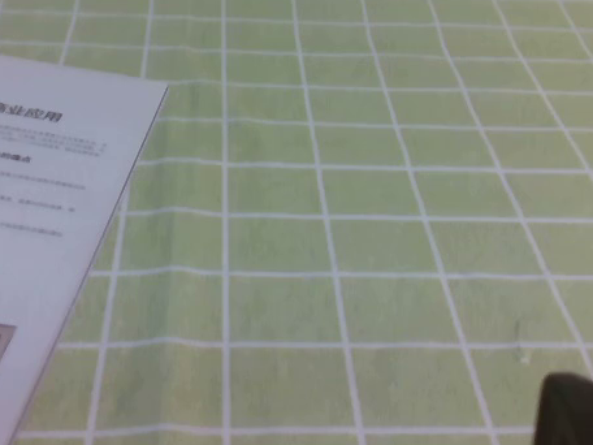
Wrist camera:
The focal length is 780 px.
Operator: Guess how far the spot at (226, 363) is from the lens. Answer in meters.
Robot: 0.303 m
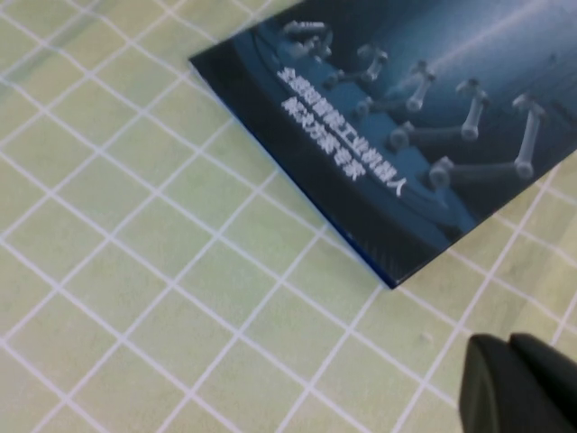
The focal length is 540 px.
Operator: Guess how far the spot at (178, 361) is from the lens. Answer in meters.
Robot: 0.295 m
